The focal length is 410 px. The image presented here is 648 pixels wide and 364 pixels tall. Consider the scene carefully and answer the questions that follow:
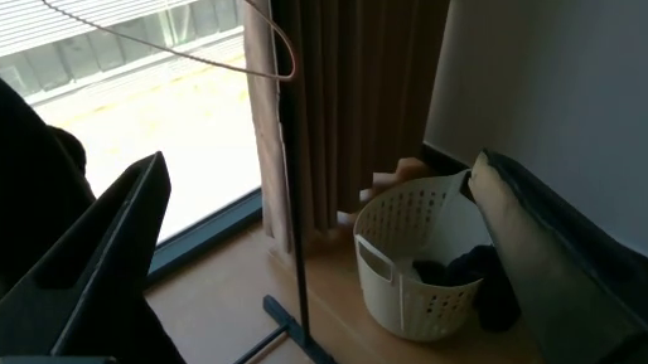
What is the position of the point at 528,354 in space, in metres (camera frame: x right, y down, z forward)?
(0.586, 0.497, 1.216)

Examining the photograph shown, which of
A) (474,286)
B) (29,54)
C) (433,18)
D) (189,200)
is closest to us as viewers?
(29,54)

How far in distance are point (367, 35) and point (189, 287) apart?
999 mm

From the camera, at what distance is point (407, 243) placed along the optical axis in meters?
1.347

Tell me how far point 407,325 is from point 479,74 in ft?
3.103

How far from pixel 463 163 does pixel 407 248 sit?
23.29 inches

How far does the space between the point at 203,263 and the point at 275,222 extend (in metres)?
0.304

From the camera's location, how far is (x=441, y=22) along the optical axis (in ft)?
4.344

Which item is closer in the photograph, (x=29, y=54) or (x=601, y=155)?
(x=29, y=54)

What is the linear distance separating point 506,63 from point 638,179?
0.535m

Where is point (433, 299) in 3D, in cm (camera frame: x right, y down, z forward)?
(26.8, 29.2, 104.1)

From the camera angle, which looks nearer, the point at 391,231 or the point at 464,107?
the point at 391,231

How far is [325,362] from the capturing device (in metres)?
1.181

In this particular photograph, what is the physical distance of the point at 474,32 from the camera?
1499 millimetres

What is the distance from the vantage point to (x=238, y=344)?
1237mm

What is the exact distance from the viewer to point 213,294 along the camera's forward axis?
1370mm

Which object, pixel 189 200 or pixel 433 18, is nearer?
pixel 433 18

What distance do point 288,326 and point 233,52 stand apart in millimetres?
855

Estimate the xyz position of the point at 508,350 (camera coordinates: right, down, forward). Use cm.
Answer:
(53.4, 49.2, 122.7)

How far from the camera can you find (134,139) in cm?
119.9

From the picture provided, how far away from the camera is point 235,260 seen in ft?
4.863

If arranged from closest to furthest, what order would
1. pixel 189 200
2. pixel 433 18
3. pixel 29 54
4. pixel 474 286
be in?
pixel 29 54, pixel 474 286, pixel 433 18, pixel 189 200

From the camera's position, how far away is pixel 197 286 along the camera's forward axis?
139.1cm
